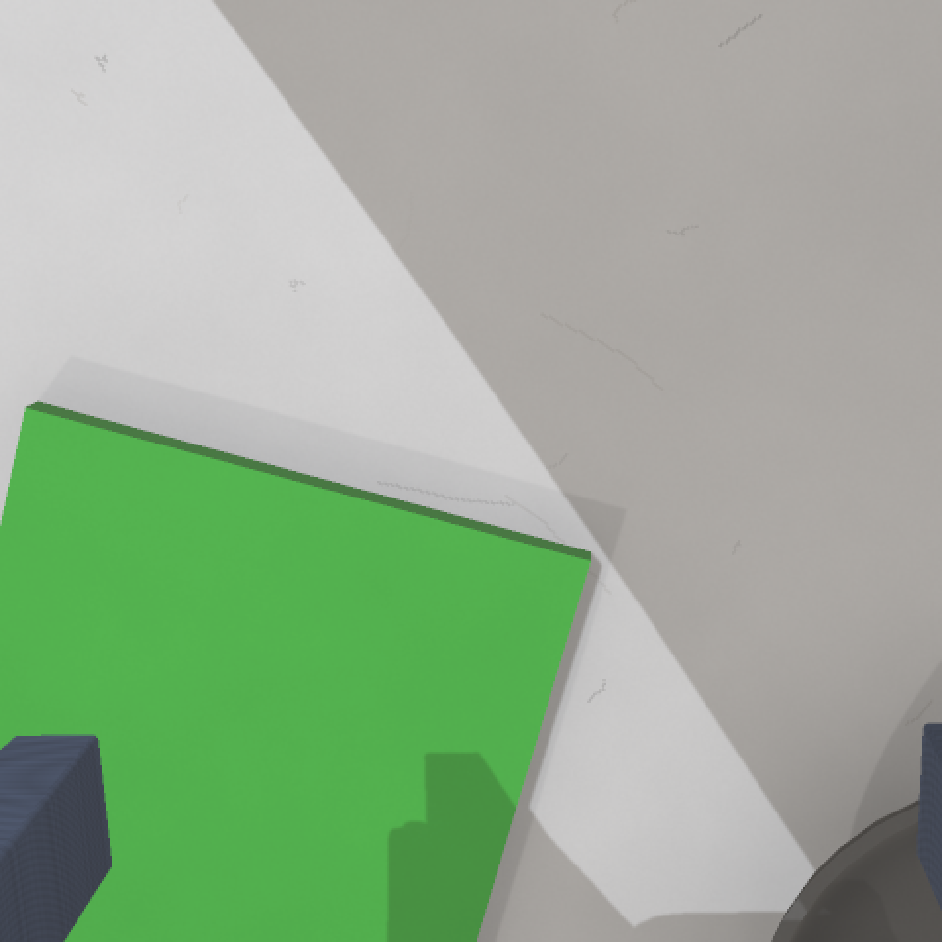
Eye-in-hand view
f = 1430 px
Prompt: you're the gripper. is the spot at pixel (156, 574) less than 20 centimeters from your fingertips?
A. Yes
B. No
Response: A

Prompt: Estimate the left/right move needed to align the gripper with the tile.
A. right by 5.2 centimeters
B. left by 5.2 centimeters
Response: B

Prompt: Find: distance between gripper tips and the spot at pixel (477, 774).
A. 3.9 centimeters
B. 6.7 centimeters
C. 2.3 centimeters
D. 11.5 centimeters
Response: D

Prompt: How far forward of the tool tip is the tile, along the tool axis?
A. 10.2 centimeters
B. 6.3 centimeters
C. 16.6 centimeters
D. 26.9 centimeters
Response: A

